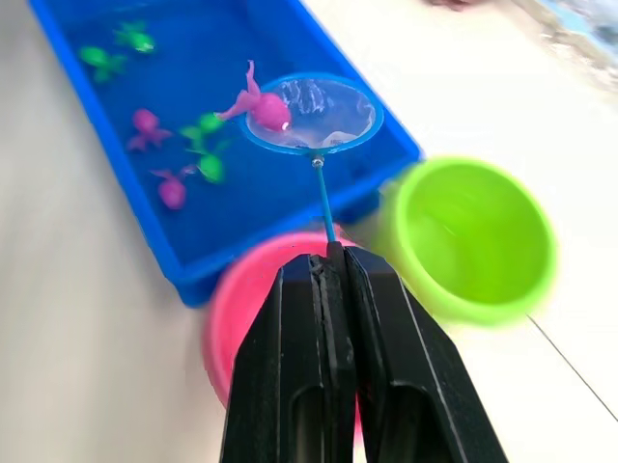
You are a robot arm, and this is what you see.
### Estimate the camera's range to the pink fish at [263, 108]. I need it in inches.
It's roughly 8.5 in from the lens.

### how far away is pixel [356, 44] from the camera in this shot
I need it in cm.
It's 42.7 cm away.

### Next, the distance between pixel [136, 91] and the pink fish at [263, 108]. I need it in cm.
They're about 16.8 cm apart.

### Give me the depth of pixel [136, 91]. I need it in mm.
Roughly 322 mm from the viewpoint.

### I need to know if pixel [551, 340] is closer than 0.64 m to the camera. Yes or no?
yes

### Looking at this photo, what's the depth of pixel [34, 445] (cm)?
I'd estimate 21.5 cm.

